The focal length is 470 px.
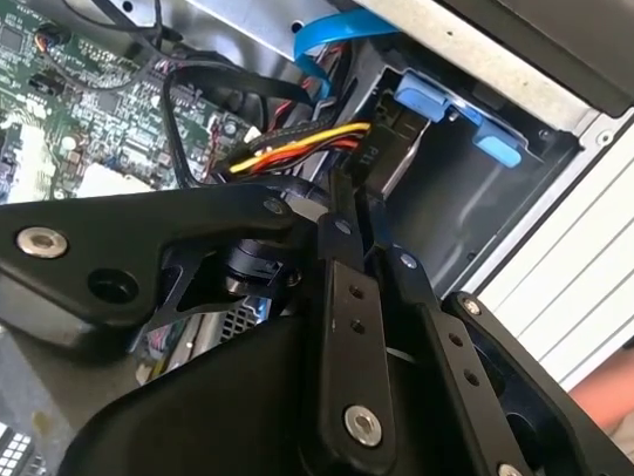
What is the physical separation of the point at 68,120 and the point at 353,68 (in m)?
0.209

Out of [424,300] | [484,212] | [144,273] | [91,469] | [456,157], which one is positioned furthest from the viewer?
[456,157]

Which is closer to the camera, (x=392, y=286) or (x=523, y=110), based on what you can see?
(x=392, y=286)

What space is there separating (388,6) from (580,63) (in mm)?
58

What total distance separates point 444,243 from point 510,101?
0.083m

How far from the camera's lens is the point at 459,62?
12.9 cm

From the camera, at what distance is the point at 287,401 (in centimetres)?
7.4

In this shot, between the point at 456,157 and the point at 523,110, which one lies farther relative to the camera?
the point at 456,157

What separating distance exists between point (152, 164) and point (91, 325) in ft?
0.854

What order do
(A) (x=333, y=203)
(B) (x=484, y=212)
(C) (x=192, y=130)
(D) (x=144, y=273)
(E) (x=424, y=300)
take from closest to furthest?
(D) (x=144, y=273) < (E) (x=424, y=300) < (A) (x=333, y=203) < (B) (x=484, y=212) < (C) (x=192, y=130)

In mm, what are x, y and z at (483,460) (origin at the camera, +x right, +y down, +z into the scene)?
(24, 32, 68)

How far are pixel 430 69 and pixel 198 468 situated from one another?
131 millimetres

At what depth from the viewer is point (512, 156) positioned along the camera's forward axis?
0.151m

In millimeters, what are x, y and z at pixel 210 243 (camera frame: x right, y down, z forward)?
(-22, 1, 97)

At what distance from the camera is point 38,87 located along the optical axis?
276 mm

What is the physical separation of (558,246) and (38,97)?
0.385 m

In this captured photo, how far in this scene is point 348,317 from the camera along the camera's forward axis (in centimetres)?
8.7

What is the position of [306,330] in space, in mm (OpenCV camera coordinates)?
(-2, 17, 90)

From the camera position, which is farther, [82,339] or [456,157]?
[456,157]

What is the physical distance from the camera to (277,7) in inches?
7.30

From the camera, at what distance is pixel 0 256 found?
66 millimetres

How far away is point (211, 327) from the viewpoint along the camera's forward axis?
0.883ft

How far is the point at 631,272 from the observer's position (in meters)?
0.379
